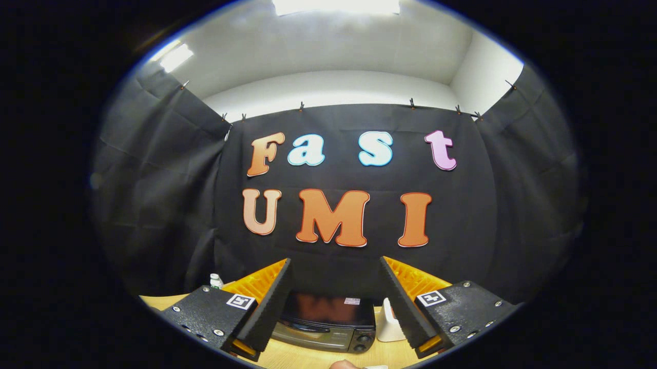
**Quick one: depth of pixel (316, 265)?**
~711 millimetres.

**Quick one: depth of pixel (429, 89)?**
~1399 millimetres.

**Quick one: depth of pixel (274, 81)?**
~1702 millimetres.

